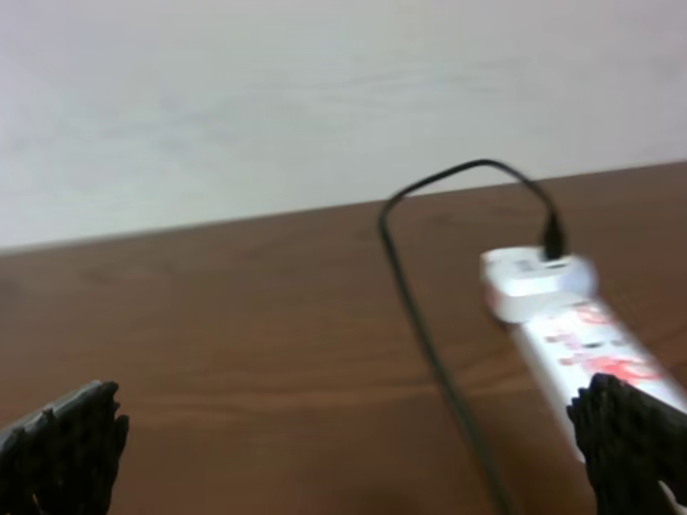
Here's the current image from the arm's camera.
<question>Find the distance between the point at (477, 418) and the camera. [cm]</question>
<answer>That's 29.9 centimetres.</answer>
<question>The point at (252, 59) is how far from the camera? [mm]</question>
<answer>The depth is 537 millimetres.</answer>
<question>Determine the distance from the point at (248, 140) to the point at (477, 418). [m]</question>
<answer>~0.432 metres</answer>
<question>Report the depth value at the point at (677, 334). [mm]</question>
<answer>Its depth is about 343 millimetres.</answer>
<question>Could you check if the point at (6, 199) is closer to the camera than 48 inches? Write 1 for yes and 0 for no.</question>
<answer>1</answer>
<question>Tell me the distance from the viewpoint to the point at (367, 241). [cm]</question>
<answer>Approximately 52.8 centimetres.</answer>
